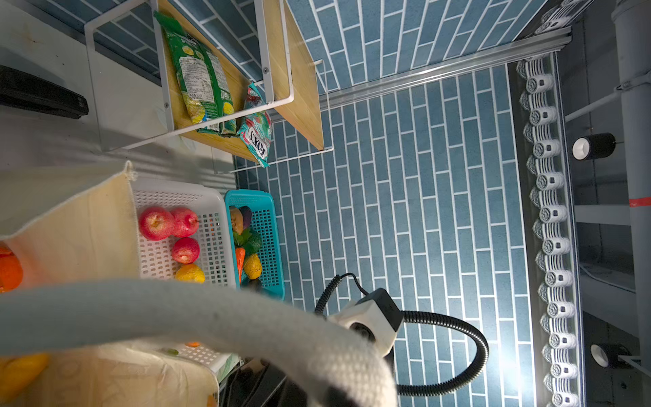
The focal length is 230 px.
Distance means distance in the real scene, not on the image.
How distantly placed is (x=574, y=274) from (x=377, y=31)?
763 millimetres

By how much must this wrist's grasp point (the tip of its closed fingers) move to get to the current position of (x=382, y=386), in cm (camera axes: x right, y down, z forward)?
(2.4, 0.3, -1.3)

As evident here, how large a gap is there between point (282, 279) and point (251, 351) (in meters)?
0.743

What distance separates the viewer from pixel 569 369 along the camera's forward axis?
612 mm

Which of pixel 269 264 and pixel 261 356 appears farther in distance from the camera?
pixel 269 264

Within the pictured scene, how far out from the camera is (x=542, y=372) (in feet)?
2.095

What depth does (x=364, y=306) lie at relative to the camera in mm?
166

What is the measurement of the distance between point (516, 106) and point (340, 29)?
518mm

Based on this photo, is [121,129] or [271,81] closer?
[271,81]

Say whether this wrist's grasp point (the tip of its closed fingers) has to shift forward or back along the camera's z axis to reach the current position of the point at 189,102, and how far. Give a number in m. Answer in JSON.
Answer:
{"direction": "forward", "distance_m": 0.262}

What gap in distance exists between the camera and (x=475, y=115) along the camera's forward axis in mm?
634

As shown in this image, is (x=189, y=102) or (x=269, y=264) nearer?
(x=189, y=102)

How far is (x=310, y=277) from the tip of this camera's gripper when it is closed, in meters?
0.707

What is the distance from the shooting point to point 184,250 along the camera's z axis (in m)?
0.478

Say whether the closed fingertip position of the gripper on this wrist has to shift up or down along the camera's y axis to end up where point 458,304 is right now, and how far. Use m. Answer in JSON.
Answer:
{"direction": "down", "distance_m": 0.180}

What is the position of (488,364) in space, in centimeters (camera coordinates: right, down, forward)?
(50.9, 39.2, 67.2)

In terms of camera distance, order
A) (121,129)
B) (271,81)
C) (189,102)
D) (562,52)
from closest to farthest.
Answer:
(271,81)
(189,102)
(121,129)
(562,52)

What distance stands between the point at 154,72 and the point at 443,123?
0.748 metres

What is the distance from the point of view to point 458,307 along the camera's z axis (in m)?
0.680

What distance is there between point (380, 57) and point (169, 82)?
0.487m

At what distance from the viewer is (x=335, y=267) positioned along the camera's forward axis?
76.2cm

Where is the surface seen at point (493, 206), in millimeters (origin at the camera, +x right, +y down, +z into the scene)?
(499, -42, 641)

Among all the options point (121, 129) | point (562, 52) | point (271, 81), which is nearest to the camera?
point (271, 81)

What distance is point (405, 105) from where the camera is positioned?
0.672m

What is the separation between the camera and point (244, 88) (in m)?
0.545

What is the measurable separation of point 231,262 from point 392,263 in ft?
1.563

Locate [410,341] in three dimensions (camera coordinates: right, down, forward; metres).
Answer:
(0.297, 0.353, 0.719)
